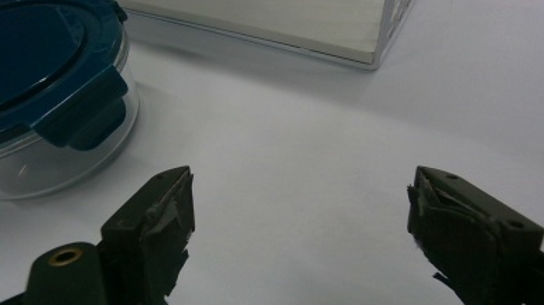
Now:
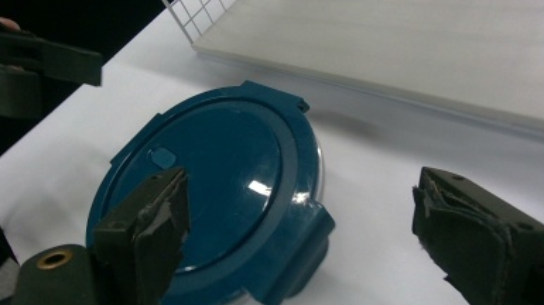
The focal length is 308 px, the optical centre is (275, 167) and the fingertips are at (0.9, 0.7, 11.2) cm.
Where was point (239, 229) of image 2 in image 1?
[25, 84]
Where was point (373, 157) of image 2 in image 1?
[201, 77]
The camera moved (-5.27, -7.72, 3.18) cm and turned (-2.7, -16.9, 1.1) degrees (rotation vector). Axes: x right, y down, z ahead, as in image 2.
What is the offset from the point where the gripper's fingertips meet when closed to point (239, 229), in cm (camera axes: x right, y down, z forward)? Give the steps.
Match in image 1: (25, 84)
Lens distortion: small
Without the rotation = (25, 84) rotated by (2.7, 16.9, -1.1) degrees = (146, 86)
Parallax in y = 86 - 229 = -143 px
Pixels from centre = 86 - 167 = -81 px
Depth = (focal length * move down - pixels from centre * move ahead) / parallax = (308 * (-7.72) - (-81) * 3.18) / (-143) = (-2377.76 - (-257.58)) / (-143) = -2120.18 / (-143) = 14.8 cm
Right of the camera = (x - centre x) * depth / focal length = (239 - 275) * 14.8 / 308 = -1.7 cm
Down from the camera = (y - centre y) * depth / focal length = (229 - 167) * 14.8 / 308 = 3.0 cm
Offset = (right, down, depth) - fingertips = (-1.7, 3.0, 14.8) - (0.9, 0.7, 11.2) = (-2.6, 2.3, 3.6) cm
Is that point where the fingertips would close? no
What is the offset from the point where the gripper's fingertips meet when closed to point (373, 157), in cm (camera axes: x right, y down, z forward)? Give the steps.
Match in image 1: (201, 77)
Lens distortion: small
Without the rotation = (201, 77) rotated by (2.7, 16.9, -1.1) degrees = (291, 64)
Parallax in y = 64 - 157 = -93 px
Pixels from centre = 64 - 167 = -103 px
Depth = (focal length * move down - pixels from centre * move ahead) / parallax = (308 * (-7.72) - (-103) * 3.18) / (-93) = (-2377.76 - (-327.54)) / (-93) = -2050.22 / (-93) = 22.0 cm
Right of the camera = (x - centre x) * depth / focal length = (373 - 275) * 22.0 / 308 = 7.0 cm
Down from the camera = (y - centre y) * depth / focal length = (157 - 167) * 22.0 / 308 = -0.7 cm
Offset = (right, down, depth) - fingertips = (7.0, -0.7, 22.0) - (0.9, 0.7, 11.2) = (6.1, -1.4, 10.8) cm
Is that point where the fingertips would close? no
